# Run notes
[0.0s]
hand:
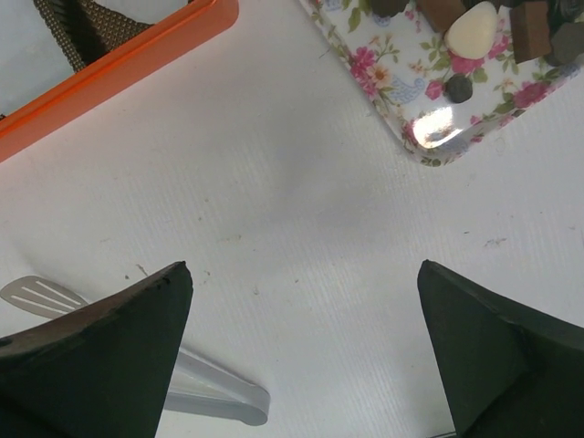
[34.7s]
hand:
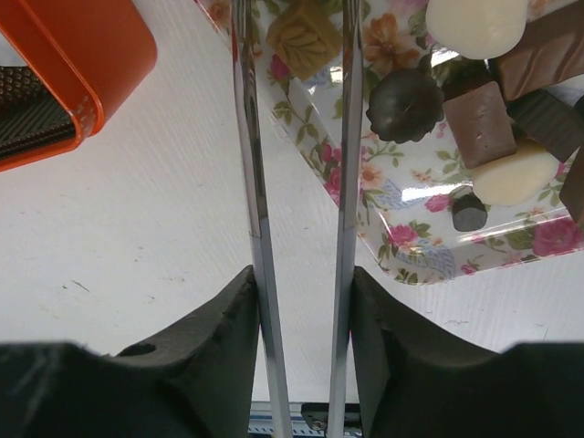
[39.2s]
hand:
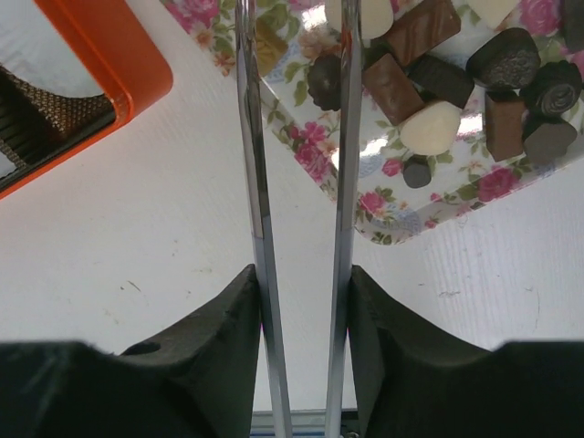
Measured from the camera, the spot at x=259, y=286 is 124 mm away.
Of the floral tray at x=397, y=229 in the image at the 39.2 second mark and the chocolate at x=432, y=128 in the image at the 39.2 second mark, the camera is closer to the chocolate.
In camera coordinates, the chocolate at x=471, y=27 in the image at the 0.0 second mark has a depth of 252 mm.
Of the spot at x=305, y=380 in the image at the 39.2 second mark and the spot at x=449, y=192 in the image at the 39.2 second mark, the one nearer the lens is the spot at x=449, y=192 in the image at the 39.2 second mark.
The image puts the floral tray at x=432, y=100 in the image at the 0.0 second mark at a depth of 284 mm.
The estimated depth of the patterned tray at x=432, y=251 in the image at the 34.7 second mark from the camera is 232 mm.
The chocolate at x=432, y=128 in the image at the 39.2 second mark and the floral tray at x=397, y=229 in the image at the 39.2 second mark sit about 85 mm from each other.
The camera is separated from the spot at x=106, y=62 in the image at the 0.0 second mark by 250 mm.
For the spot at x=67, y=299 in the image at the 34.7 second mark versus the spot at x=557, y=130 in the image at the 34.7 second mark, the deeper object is the spot at x=67, y=299 in the image at the 34.7 second mark.
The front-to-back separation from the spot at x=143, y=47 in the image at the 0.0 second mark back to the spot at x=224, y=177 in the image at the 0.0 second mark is 66 mm.
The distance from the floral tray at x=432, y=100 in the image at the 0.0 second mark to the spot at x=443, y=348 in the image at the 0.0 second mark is 213 mm.
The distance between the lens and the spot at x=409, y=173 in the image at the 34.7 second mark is 194 mm.
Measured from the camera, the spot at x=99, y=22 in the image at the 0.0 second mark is 284 mm away.
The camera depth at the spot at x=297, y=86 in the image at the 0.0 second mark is 294 mm.
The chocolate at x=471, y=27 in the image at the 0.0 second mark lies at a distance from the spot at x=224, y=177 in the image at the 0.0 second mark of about 204 mm.
